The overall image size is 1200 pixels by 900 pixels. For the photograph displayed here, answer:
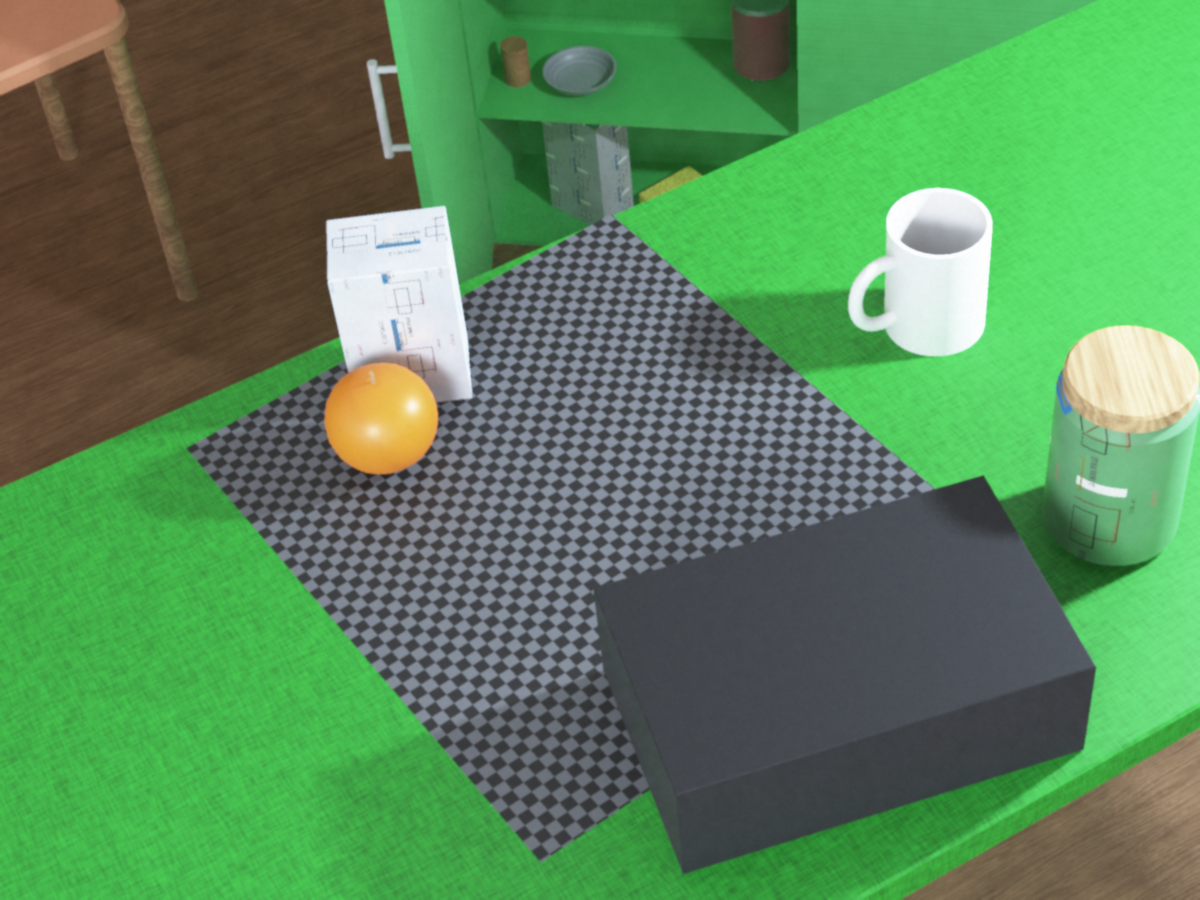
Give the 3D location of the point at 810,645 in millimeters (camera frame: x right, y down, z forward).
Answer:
(125, 116, 1305)

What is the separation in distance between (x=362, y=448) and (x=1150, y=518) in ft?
1.712

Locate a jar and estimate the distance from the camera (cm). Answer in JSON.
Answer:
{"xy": [1120, 445], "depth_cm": 134.5}

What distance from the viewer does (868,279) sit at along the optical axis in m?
1.526

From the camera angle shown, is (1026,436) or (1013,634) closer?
(1013,634)

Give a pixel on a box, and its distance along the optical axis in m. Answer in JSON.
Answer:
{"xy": [841, 671], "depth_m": 1.290}

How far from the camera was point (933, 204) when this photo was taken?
1561 mm

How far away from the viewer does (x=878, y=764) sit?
1.283m

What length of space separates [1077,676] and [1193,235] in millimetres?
491

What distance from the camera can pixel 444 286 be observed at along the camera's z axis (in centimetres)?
149.9

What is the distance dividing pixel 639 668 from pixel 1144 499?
0.342 m

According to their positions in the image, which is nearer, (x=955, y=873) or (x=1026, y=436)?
(x=1026, y=436)

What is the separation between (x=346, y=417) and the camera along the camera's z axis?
149.3 cm

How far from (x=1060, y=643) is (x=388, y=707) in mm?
423

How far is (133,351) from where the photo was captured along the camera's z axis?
292.7 cm

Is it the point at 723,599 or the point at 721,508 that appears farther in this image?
the point at 721,508

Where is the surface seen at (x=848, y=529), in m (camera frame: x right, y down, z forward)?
(0.154, 0.049, 1.362)

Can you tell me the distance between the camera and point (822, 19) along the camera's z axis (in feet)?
8.607

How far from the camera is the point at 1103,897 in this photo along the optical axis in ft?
7.448
